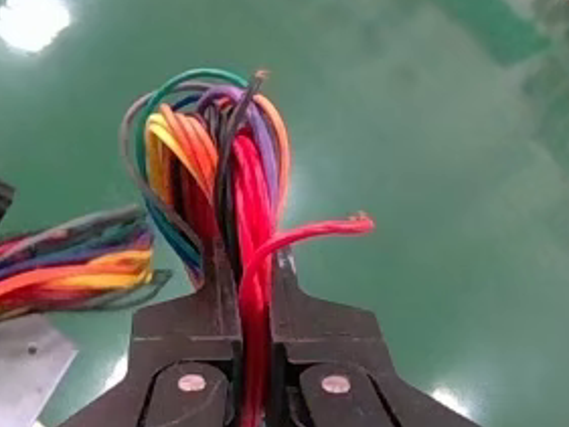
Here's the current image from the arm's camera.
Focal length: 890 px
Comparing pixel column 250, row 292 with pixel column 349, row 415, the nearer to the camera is pixel column 349, row 415.
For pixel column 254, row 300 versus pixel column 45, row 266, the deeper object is pixel column 45, row 266.
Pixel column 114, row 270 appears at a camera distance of 0.256m.
